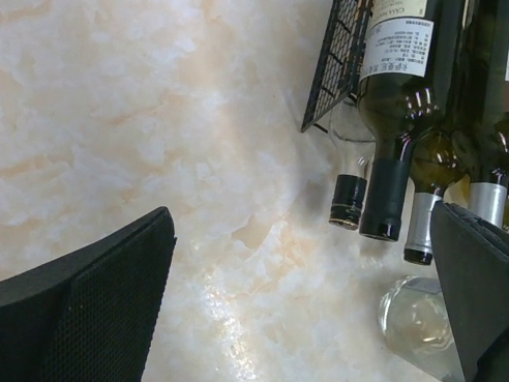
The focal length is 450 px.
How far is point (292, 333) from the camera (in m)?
0.448
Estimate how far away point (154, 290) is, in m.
0.127
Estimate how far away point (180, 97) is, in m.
0.451
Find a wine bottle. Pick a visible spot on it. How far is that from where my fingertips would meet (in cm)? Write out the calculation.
Where the fingertips would meet: at (307, 215), depth ≈ 14.9 cm
Wine bottle: at (411, 53), depth ≈ 32.6 cm
Ahead = object depth − fingertip depth = 32.6 − 14.9 = 17.7 cm
Right of the fingertips ≈ 7.6 cm
Down from the fingertips ≈ -9.5 cm
Straight-line distance = √(ahead² + right² + down²) = √(17.7² + 7.6² + (-9.5)²) = 21.5 cm
